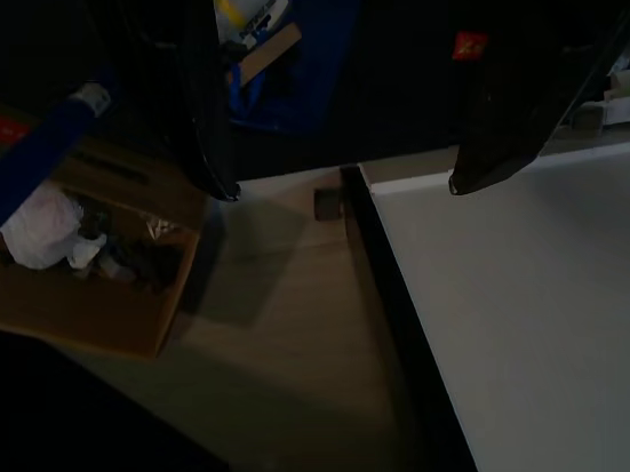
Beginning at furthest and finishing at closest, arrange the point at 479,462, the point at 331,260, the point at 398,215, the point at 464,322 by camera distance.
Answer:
the point at 331,260
the point at 398,215
the point at 464,322
the point at 479,462

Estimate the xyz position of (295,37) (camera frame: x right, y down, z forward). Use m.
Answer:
(-0.027, -0.271, 0.630)

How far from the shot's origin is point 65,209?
616 mm

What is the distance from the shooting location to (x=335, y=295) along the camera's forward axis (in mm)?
890

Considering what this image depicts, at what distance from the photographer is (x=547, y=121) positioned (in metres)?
0.082

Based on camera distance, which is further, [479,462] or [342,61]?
[342,61]

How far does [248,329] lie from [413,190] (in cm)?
44.3

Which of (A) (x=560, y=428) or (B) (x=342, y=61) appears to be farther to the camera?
(B) (x=342, y=61)

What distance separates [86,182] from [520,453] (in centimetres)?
55.3

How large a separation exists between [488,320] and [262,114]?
0.413m

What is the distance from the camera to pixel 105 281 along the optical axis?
76.8 centimetres

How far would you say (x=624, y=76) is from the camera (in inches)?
27.35

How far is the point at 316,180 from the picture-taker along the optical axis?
76.5cm

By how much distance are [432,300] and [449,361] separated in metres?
0.083

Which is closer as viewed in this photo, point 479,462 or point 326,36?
point 479,462

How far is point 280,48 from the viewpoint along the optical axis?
2.049 ft

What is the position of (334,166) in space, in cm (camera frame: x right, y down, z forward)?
(3.1, -11.4, 75.4)

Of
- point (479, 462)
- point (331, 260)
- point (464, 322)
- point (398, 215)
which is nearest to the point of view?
point (479, 462)

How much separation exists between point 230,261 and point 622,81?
687 mm

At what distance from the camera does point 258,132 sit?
0.704m

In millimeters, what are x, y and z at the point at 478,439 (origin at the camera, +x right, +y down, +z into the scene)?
(130, 163, 362)

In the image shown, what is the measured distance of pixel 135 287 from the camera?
782 millimetres

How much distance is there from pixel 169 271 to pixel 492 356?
1.782ft
